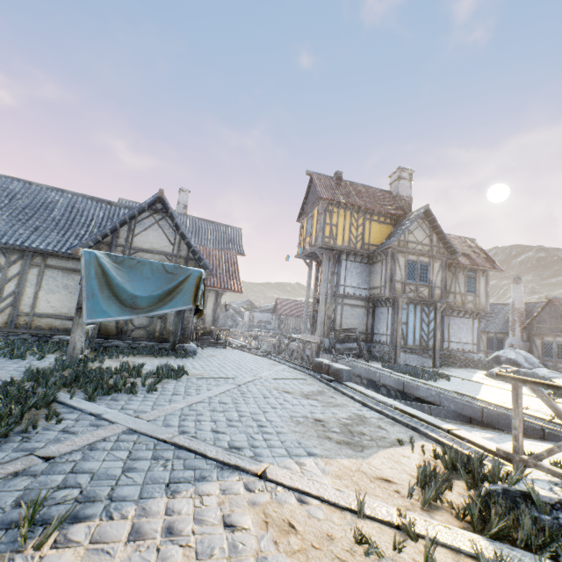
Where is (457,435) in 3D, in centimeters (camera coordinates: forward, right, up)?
(493, 309, -271)

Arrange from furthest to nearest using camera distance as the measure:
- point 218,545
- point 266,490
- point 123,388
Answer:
point 123,388
point 266,490
point 218,545

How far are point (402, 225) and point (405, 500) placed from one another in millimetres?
18161

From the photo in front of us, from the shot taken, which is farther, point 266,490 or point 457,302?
point 457,302

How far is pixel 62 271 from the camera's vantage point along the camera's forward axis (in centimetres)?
1048

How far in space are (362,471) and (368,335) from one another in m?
16.4

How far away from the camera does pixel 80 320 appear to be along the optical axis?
7488 mm

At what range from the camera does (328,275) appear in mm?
20359

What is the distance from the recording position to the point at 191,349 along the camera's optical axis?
11555mm

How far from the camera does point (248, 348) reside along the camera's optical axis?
1552 centimetres

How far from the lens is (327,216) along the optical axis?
1856cm

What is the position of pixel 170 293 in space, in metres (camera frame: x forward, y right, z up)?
(8.23, -3.23, -0.37)

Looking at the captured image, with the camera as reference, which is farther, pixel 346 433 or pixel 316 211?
pixel 316 211

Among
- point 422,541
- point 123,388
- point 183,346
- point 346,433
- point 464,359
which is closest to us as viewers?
point 422,541

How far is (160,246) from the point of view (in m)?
11.9

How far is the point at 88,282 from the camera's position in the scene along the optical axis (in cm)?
734

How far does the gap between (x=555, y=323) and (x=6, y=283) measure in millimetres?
33705

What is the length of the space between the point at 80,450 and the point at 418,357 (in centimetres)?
1781

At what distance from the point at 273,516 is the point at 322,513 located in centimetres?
49

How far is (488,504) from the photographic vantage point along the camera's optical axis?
289 cm

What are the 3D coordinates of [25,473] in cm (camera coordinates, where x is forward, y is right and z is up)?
(280, -255, -192)

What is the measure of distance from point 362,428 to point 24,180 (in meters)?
15.5

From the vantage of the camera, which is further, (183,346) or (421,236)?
(421,236)
